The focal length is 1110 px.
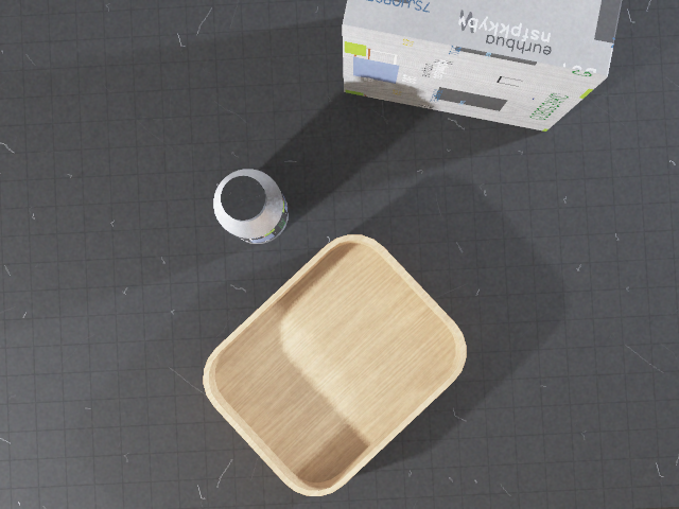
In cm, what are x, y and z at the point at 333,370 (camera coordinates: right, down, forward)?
(-0.4, 8.9, 84.8)

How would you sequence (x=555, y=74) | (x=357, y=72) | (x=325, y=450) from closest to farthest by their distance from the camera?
(x=555, y=74) → (x=357, y=72) → (x=325, y=450)

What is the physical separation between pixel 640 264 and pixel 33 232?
46.9 cm

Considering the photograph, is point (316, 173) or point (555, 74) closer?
point (555, 74)

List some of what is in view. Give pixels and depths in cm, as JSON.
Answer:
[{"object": "box", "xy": [480, 55], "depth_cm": 66.2}, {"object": "bottle", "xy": [250, 206], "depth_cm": 73.7}, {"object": "tray", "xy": [334, 365], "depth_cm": 84.8}]

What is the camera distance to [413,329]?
0.848 meters

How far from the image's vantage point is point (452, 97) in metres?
0.797

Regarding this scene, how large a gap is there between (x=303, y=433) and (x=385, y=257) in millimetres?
151

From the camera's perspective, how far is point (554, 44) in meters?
0.653

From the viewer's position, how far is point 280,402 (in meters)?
0.847

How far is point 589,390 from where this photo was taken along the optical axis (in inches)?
33.39

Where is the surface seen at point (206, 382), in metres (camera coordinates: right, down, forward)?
(-0.098, 0.094, 0.811)

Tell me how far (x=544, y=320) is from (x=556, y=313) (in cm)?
1.1

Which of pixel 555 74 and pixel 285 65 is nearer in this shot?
pixel 555 74

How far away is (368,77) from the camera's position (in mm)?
789

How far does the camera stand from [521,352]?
85.0 cm

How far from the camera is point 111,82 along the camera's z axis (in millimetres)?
862

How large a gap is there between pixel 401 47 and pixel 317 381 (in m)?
0.286
